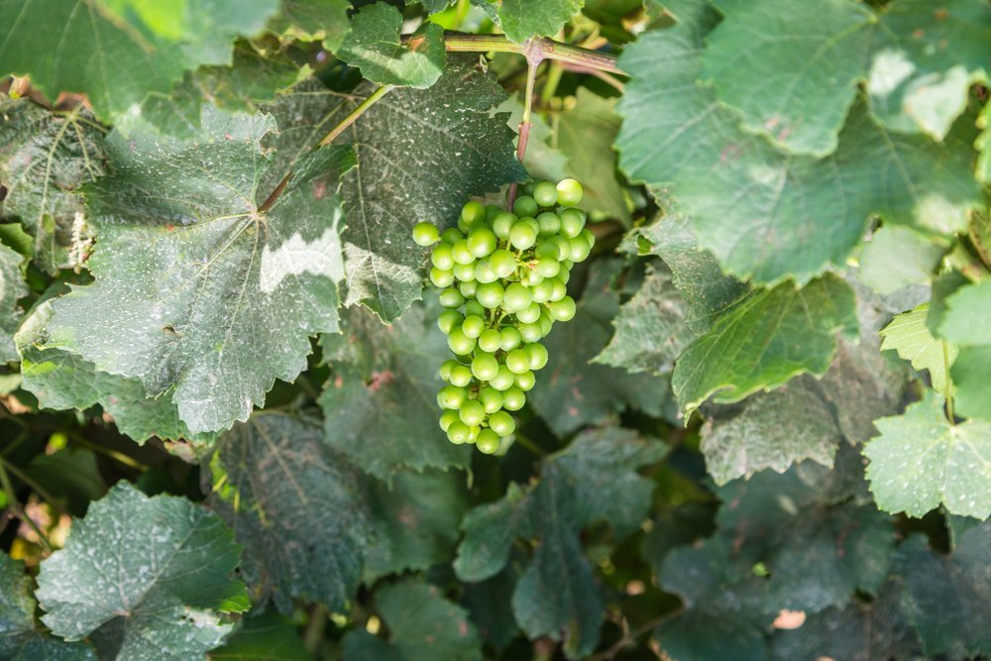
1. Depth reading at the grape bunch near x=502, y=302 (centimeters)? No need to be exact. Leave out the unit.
52
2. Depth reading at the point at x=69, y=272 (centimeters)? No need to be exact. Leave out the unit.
58
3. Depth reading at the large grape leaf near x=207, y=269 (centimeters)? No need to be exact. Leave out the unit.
54
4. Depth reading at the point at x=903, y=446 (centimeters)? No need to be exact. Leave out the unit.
53
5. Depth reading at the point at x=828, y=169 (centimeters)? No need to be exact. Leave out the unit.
46
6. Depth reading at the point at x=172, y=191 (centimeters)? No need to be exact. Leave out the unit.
54
